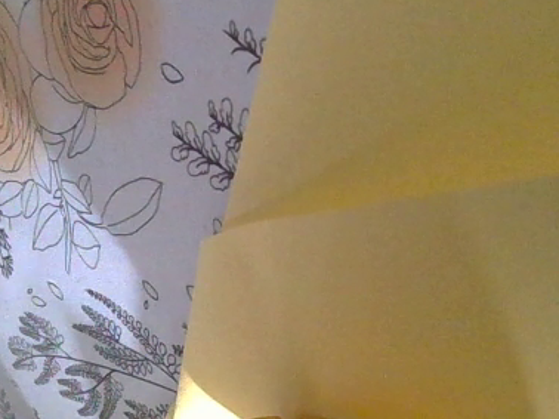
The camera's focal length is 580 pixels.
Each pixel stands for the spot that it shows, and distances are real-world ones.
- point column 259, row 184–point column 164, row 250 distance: 2.7 centimetres
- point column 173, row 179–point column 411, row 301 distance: 4.4 centimetres
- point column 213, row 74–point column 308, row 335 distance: 3.9 centimetres
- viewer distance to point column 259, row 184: 8.1 centimetres
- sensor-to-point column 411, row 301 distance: 6.8 centimetres
